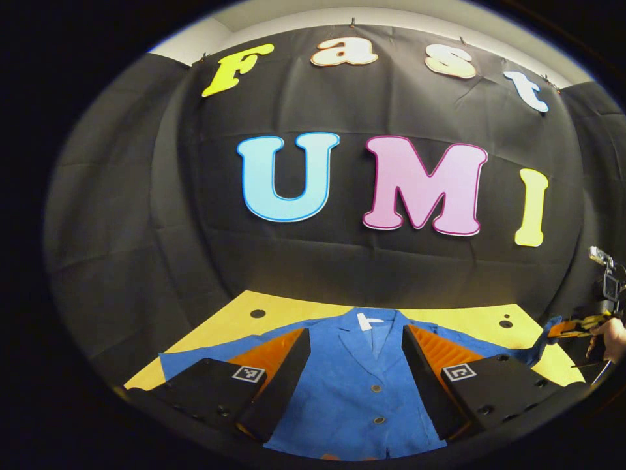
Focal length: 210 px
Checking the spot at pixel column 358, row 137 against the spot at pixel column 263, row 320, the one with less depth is the spot at pixel column 358, row 137.
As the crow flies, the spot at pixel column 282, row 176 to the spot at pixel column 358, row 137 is 26.2 centimetres.
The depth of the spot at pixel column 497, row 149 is 39.4 centimetres.
